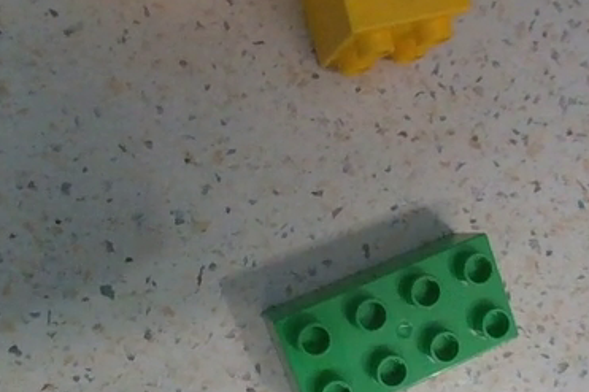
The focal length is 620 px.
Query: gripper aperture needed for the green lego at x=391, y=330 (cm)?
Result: approximately 3.3 cm
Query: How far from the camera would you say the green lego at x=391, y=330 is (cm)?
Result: approximately 16.5 cm
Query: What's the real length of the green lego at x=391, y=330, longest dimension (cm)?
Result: approximately 6.4 cm
